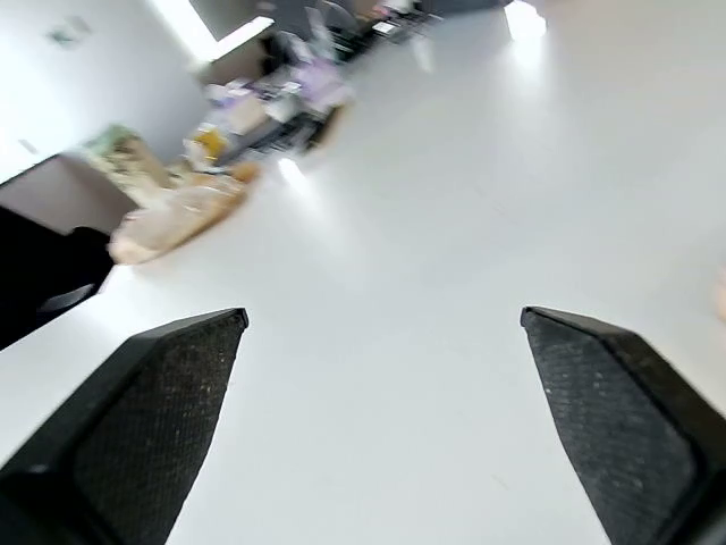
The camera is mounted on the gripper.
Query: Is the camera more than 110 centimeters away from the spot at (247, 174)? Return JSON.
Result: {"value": false}
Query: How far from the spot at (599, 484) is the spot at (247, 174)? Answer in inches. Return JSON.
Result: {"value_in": 25.8}
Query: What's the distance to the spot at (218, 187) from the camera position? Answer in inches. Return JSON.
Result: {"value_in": 20.3}
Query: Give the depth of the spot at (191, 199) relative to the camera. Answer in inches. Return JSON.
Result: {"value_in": 19.9}
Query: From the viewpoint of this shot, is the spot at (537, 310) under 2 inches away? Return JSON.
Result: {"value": false}
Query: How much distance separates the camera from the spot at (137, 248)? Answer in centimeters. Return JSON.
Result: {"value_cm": 47.8}
